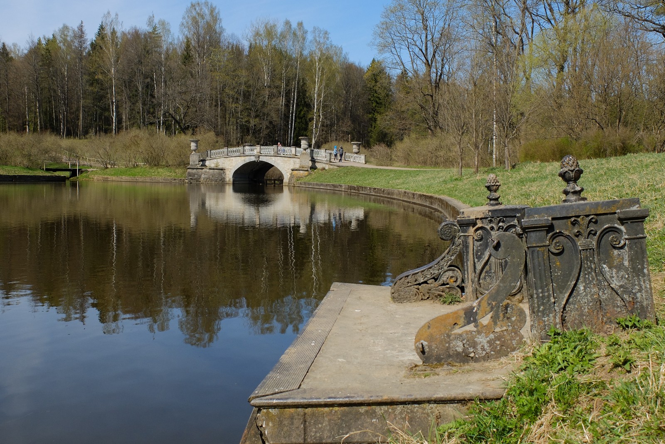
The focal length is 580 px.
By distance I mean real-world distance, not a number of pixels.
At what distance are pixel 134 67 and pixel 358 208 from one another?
161 ft

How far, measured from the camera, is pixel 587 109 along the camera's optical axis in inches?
949

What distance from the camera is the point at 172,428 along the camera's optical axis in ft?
14.4

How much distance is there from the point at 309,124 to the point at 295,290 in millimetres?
55796

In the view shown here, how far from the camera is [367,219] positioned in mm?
19016

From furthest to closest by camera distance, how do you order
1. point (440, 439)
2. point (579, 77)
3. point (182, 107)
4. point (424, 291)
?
point (182, 107)
point (579, 77)
point (424, 291)
point (440, 439)

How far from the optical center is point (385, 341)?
493 centimetres

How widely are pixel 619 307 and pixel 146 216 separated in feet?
57.2

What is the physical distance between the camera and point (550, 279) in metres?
3.82

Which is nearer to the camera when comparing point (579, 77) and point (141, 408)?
point (141, 408)

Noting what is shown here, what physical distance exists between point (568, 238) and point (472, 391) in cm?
120

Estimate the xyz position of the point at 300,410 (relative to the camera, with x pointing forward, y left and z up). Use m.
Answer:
(3.59, 0.20, -1.17)

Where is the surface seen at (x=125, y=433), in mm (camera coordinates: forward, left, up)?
(4324, 1550, -1582)

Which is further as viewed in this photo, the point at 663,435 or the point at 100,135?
the point at 100,135

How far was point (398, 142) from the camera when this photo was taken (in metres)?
47.0

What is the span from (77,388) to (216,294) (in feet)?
11.5

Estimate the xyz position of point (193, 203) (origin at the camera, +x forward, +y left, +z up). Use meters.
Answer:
(25.61, 6.17, 0.83)

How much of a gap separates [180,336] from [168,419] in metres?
2.08

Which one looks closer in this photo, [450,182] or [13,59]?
[450,182]

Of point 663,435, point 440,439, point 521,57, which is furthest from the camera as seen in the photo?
point 521,57

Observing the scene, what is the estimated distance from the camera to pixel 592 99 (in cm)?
2452

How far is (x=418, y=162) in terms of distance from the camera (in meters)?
42.2

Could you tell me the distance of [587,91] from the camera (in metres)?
24.3
